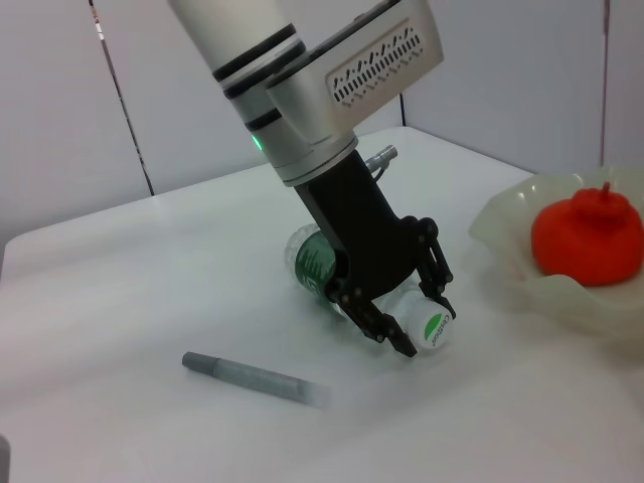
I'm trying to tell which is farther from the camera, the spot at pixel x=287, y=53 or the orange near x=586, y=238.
The orange near x=586, y=238

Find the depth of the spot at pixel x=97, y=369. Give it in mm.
503 millimetres

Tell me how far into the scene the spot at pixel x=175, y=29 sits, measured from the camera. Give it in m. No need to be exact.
0.80 metres

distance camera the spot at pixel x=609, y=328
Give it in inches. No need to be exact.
17 inches

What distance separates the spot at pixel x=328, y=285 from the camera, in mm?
421 millimetres

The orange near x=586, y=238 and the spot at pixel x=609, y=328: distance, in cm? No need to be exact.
8 centimetres

